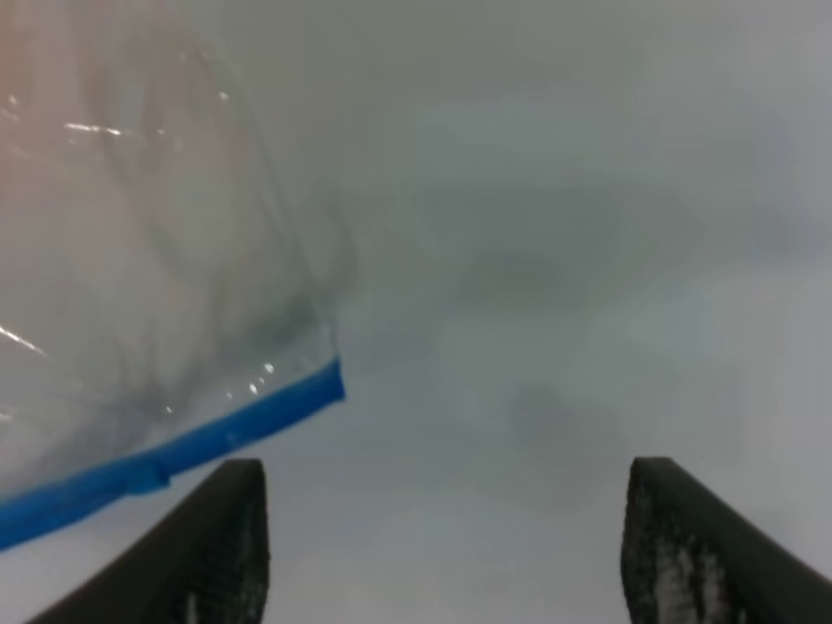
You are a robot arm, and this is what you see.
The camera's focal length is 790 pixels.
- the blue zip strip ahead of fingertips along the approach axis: 9.8 cm
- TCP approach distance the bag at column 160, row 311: 10.9 cm
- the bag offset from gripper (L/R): Left 7.2 cm
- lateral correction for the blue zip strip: Left
